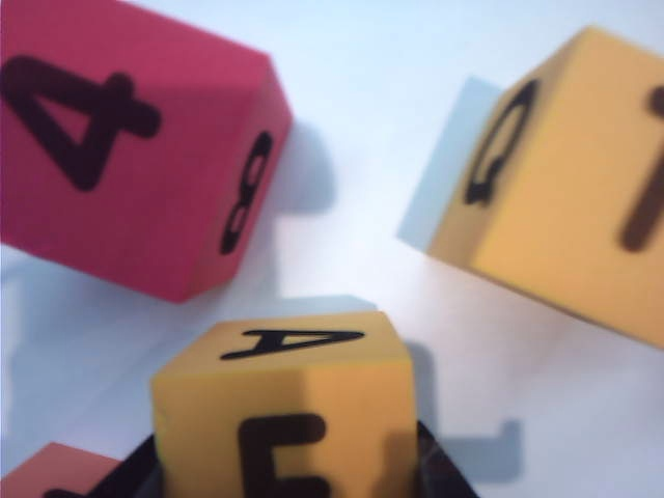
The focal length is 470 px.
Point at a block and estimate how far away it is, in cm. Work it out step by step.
Location: (554, 217)
Edges: (544, 300), (646, 51)
Size in the image = sqrt((646 - 544)**2 + (300 - 51)**2) = 269 px
True size ~ 5.1 cm
Distance = focal length * true size / size in the image = 470 * 5.1 / 269 = 8.9 cm
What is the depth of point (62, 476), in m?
0.129
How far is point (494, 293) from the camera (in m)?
0.143
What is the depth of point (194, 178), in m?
0.090
